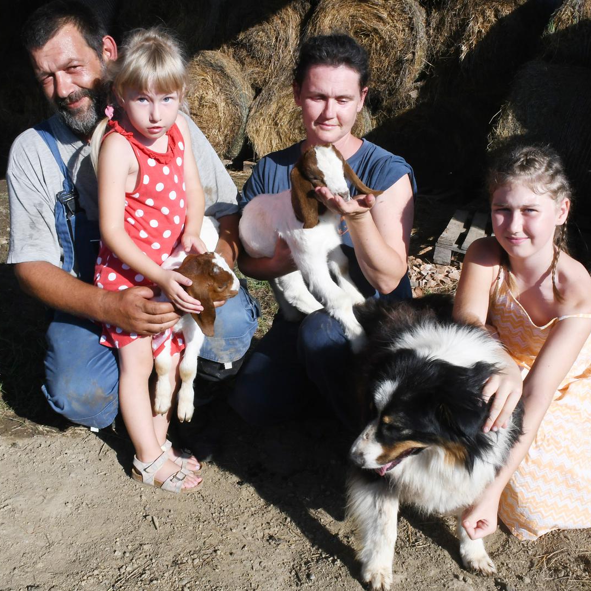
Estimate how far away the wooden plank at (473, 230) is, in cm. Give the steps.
Endpoints: (482, 211), (465, 254)
True span ≈ 40.6 cm
Apparent span = √((482 - 465)² + (254 - 211)²) = 46 px
Focal length ≈ 620 px
Distance from the camera = focal length · true span / apparent span = 620 · 40.6 / 46 = 547.2 cm
